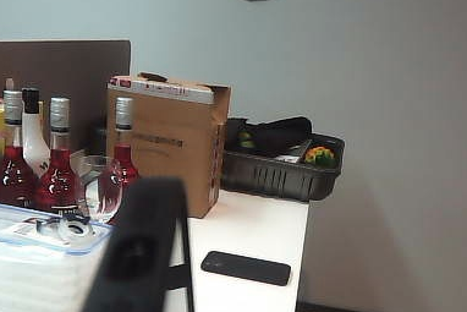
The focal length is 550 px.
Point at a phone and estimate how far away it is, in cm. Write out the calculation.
Location: (230, 264)
Edges: (203, 259), (289, 276)
Apparent size = √((289 - 203)² + (276 - 259)²) = 88 px
Actual size ≈ 16.7 cm
Distance = focal length · actual size / apparent size = 550 · 16.7 / 88 = 104.4 cm
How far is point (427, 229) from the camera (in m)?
2.24
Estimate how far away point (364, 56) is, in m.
2.06
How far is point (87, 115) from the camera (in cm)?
163.2
